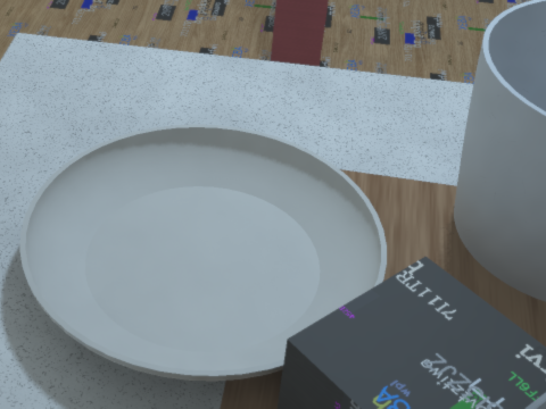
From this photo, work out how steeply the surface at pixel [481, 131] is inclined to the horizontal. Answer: 86°.
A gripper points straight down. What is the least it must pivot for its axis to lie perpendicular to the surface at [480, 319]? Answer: 0°.
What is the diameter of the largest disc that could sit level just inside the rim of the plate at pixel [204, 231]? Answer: 7 inches.
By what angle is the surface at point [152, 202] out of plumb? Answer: 90°.
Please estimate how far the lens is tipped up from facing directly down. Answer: 49°.
